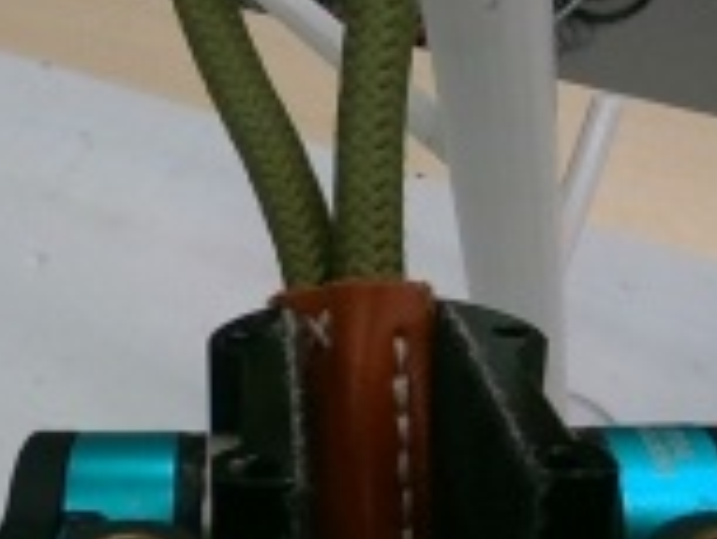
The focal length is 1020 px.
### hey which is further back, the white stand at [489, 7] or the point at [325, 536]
white stand at [489, 7]

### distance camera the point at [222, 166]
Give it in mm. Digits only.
406

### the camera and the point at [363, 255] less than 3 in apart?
no

